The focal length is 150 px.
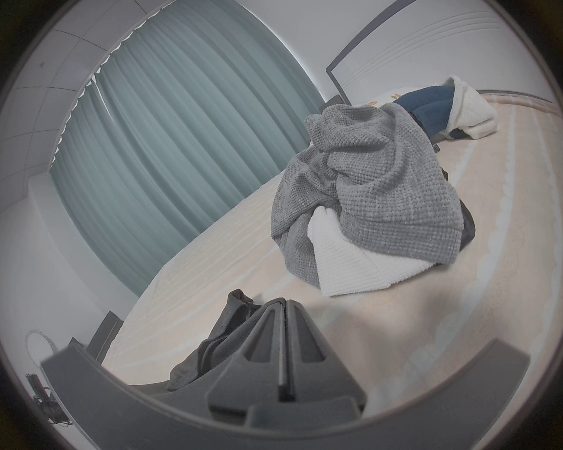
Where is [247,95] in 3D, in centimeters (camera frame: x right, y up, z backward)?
(-27.3, 107.2, -100.6)

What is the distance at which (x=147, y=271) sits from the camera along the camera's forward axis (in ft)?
4.88

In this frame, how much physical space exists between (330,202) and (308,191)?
0.094 ft

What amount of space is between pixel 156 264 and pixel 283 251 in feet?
6.57

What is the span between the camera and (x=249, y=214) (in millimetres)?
569

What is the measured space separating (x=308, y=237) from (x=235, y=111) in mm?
1359

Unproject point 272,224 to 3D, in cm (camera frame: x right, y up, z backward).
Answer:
(-1.3, 0.2, -23.4)

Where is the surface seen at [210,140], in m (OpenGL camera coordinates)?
(-0.590, 0.713, -1.105)

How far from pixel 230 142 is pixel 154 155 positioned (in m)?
0.73

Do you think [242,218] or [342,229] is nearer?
[342,229]

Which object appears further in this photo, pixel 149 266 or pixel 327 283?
pixel 149 266

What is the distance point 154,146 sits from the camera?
1025 mm

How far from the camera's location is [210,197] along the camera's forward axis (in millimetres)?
1291

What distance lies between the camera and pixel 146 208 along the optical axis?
47.98 inches

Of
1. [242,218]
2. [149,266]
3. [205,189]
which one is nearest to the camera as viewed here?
[242,218]

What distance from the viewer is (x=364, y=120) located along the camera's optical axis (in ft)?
0.41

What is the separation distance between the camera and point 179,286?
42.8cm

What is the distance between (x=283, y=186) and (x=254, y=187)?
3.818 feet

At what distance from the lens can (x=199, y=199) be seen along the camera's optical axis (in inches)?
50.52

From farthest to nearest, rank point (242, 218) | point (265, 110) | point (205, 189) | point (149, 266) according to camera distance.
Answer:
point (149, 266)
point (205, 189)
point (265, 110)
point (242, 218)

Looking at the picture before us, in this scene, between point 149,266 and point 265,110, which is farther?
point 149,266

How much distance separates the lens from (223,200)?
1.32 metres

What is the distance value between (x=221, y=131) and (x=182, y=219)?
892 mm
